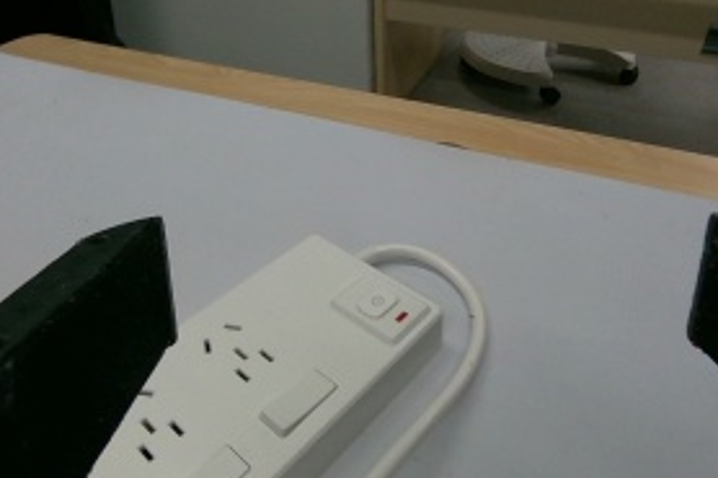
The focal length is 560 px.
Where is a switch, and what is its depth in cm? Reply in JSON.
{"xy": [287, 409], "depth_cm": 21.1}
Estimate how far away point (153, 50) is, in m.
1.712
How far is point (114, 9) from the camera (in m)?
1.673
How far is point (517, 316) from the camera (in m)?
0.281
